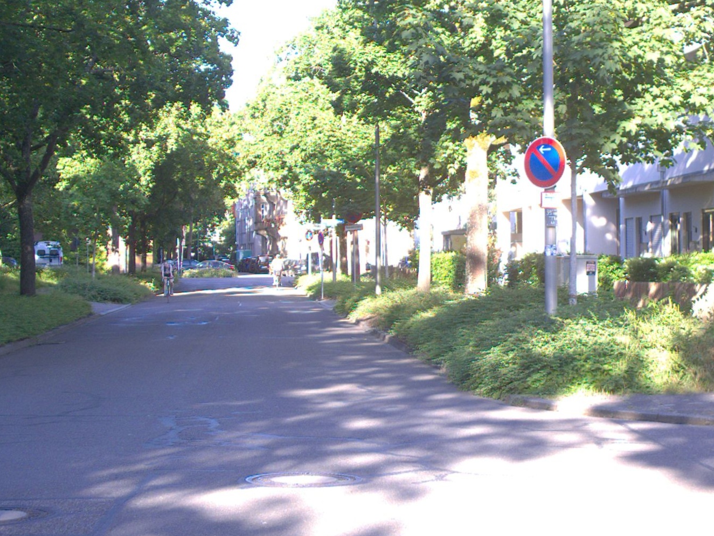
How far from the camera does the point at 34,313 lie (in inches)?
1428

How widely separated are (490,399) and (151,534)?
9312mm

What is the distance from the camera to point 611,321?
20.6 metres

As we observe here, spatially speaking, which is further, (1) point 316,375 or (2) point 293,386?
(1) point 316,375

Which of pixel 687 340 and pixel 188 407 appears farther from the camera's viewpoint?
pixel 687 340

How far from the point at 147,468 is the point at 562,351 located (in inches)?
324

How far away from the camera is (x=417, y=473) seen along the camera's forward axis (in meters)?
12.3

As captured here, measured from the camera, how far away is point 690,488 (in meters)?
11.5

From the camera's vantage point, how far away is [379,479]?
39.4 ft

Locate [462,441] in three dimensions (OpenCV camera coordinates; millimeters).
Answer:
(815, 1331, 14213)

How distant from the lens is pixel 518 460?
42.3 ft

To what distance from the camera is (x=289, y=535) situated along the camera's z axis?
9.60m

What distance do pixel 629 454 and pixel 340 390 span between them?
7230 millimetres

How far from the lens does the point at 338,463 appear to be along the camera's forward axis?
1287cm

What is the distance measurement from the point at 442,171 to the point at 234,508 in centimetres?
3635

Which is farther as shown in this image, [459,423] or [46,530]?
[459,423]

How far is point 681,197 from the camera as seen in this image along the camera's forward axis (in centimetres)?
5274

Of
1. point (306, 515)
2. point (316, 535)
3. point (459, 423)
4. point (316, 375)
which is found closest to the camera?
point (316, 535)

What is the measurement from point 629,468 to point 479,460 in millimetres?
1133

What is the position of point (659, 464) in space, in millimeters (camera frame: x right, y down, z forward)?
(2075, 1335, 12662)

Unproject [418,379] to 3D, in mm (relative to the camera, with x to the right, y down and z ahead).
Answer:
(739, 1319, 21931)

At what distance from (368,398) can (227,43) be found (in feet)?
76.5

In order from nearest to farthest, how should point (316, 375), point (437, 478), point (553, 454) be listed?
point (437, 478) → point (553, 454) → point (316, 375)
